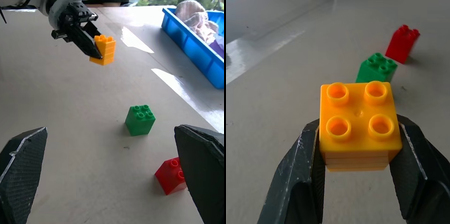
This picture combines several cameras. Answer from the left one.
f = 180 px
**Question:** Please check if the green cube at (x=140, y=120)'s width goes beyond 10 centimetres. True or false?
**Answer:** False

**Question:** Out of the held yellow cube at (x=104, y=49) and the red cube at (x=173, y=176), which one is the farther away?
**Answer:** The held yellow cube

